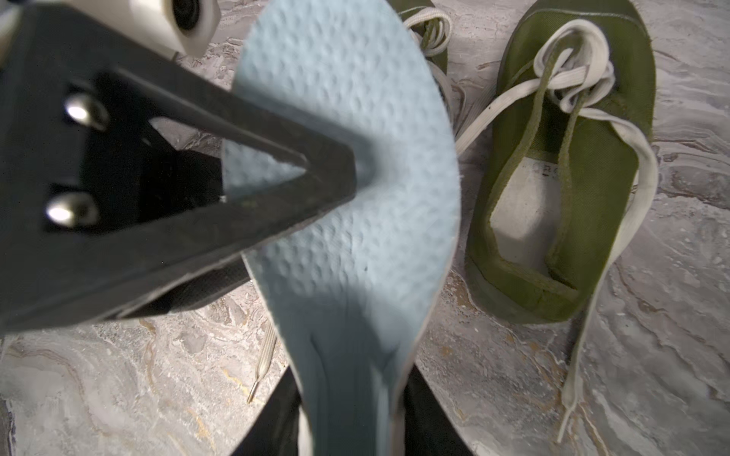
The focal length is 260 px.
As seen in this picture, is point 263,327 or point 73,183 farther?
point 263,327

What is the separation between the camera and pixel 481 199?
16.8cm

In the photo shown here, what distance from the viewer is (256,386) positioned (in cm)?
22.1

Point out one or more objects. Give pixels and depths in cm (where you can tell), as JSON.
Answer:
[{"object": "pale blue insole", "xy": [349, 208]}, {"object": "marble desk", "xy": [118, 375], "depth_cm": 25.2}]

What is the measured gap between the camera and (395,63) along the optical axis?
0.067 m

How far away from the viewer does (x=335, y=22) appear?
0.068 m

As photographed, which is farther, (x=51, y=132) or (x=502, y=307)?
(x=502, y=307)

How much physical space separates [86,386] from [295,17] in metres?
0.376

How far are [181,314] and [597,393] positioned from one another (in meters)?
0.346

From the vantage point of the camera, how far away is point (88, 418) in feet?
0.810

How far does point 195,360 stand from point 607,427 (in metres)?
0.320

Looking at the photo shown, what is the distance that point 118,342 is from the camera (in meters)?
0.262

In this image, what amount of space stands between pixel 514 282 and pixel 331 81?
0.137 metres

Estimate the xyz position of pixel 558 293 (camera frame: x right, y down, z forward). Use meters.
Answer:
(0.111, 0.036, 0.138)

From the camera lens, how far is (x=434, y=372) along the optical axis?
0.195 metres

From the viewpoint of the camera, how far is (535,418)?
0.174 metres

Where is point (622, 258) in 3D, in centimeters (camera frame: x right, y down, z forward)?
(19.9, 2.4, 18.8)

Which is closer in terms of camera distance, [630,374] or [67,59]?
[67,59]
